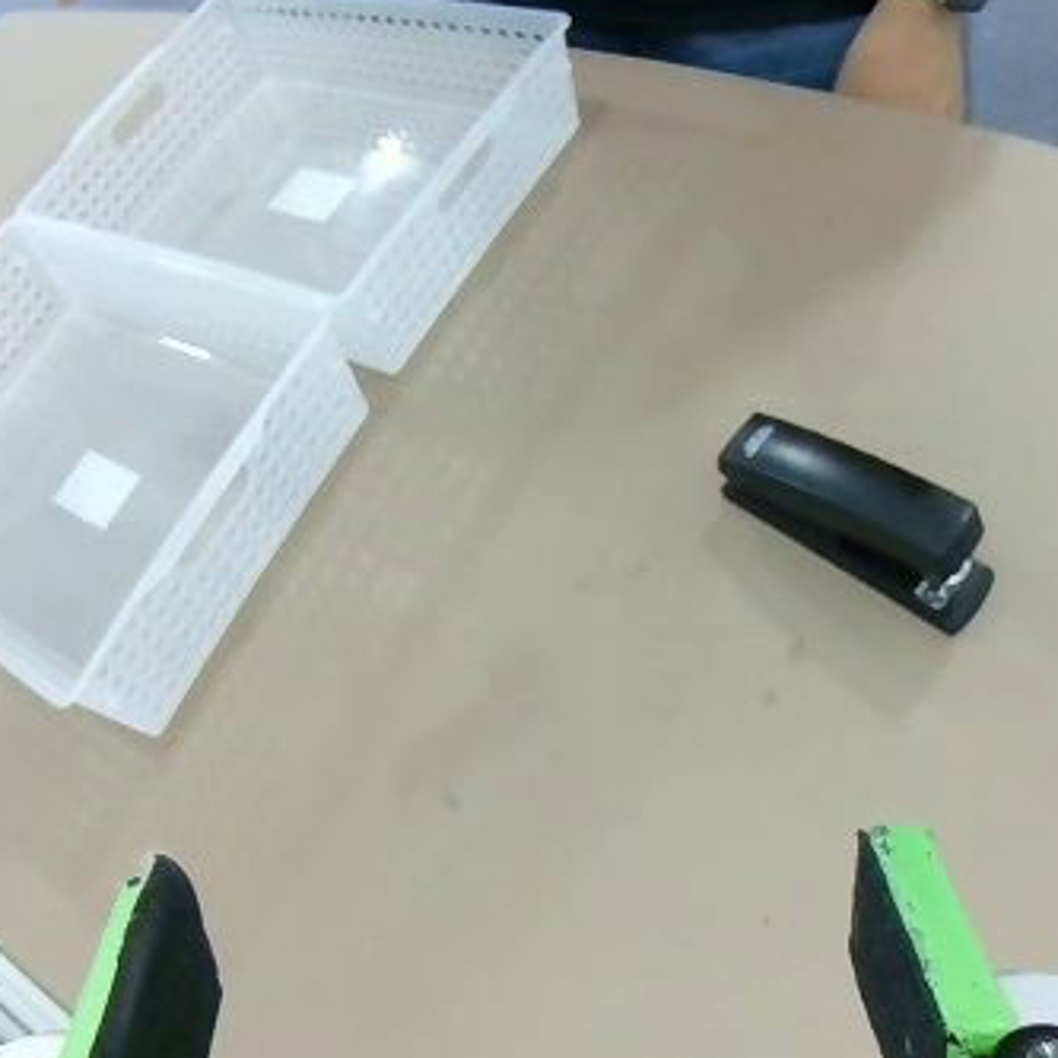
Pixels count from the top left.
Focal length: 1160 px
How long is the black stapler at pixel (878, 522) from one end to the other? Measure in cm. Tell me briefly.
Roughly 11.8 centimetres.
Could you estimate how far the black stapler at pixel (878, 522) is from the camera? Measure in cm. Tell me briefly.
Somewhere near 42.0 centimetres.
